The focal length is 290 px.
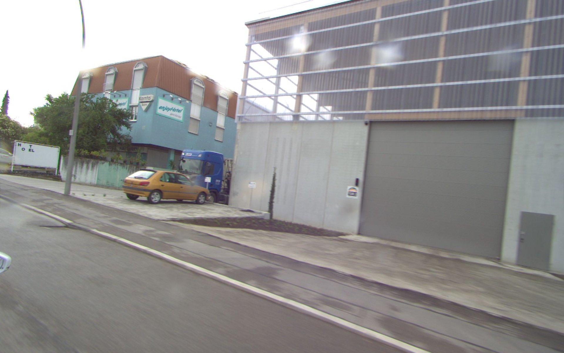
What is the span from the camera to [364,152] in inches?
617

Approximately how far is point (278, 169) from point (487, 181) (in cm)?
1089

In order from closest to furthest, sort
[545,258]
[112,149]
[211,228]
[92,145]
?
[211,228]
[545,258]
[92,145]
[112,149]

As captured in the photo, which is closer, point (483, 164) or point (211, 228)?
point (211, 228)

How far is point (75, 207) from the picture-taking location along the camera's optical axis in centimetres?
898

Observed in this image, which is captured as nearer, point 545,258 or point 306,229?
point 545,258

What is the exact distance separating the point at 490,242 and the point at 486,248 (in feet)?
0.88

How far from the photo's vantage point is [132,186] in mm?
11752

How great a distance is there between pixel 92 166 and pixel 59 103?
8.92 m

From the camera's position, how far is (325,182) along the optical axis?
657 inches

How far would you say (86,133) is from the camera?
2142 centimetres

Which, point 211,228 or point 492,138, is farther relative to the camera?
point 492,138

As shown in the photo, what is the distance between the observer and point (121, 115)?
24257 mm

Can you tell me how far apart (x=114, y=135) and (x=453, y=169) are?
24678 millimetres

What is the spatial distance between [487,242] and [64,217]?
52.0 ft

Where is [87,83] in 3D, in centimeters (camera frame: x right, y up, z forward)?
(-2123, 1050, 3142)

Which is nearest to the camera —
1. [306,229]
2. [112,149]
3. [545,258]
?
[545,258]

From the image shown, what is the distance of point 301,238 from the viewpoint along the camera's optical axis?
36.7 ft

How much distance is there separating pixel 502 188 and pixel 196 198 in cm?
1382

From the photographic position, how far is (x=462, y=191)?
13569 millimetres

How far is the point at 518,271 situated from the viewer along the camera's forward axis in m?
11.4

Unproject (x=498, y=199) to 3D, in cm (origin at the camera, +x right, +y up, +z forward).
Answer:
(952, -65, 1284)

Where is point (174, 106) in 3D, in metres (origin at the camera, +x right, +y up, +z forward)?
(-10.09, 6.93, 26.85)
